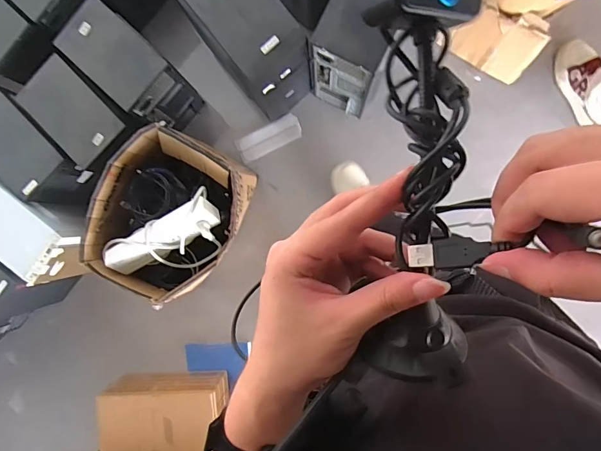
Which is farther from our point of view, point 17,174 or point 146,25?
point 146,25

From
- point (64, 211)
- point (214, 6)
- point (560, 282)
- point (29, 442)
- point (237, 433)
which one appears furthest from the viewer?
point (29, 442)

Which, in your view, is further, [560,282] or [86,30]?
[86,30]

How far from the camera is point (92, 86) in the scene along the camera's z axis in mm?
1063

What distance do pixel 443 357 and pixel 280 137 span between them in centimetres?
120.1

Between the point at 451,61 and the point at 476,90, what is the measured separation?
14.4 centimetres

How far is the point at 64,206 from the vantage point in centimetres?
115.4

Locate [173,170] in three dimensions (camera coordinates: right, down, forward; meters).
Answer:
(-0.358, -0.153, 1.108)

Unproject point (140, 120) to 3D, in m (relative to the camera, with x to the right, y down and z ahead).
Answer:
(-0.448, -0.291, 1.104)

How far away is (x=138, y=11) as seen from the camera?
1.30m

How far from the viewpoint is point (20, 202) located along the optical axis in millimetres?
1069

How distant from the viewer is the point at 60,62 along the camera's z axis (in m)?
1.07

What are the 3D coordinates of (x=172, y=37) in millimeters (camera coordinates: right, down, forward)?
(-462, -675, 1435)

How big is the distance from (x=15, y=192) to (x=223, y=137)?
2.185 ft

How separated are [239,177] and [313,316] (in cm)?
90.8

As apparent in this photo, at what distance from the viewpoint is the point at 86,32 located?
3.467 feet

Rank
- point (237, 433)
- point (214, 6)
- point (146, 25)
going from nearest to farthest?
point (237, 433) → point (214, 6) → point (146, 25)

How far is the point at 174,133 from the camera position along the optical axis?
1063 mm

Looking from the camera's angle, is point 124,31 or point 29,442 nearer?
point 124,31

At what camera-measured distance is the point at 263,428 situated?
0.758ft

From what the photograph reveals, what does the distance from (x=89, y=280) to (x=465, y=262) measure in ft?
5.25

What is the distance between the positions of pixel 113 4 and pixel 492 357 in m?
1.40

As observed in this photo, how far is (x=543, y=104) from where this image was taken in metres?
1.33
